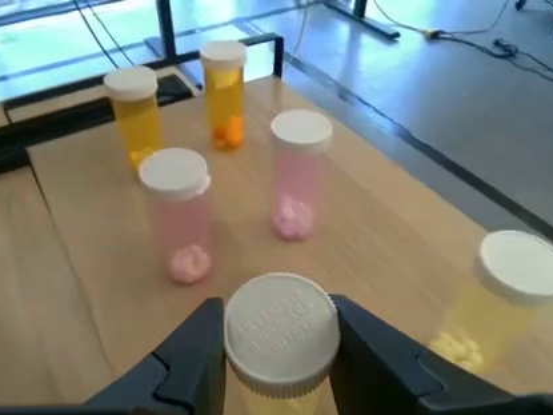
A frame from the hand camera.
Prompt: The pink bottle at (172,171): how wide? A rough figure will do.
Response: 25mm.

Prompt: Quick one: the pale yellow bottle at (523,278) or the pink bottle at (172,171), which is farther out from the camera?
Response: The pink bottle.

Prompt: Report the point-to-point distance between the pale yellow bottle at (523,278) and the white cap at (283,331). A rough figure will do.
Response: 85mm.

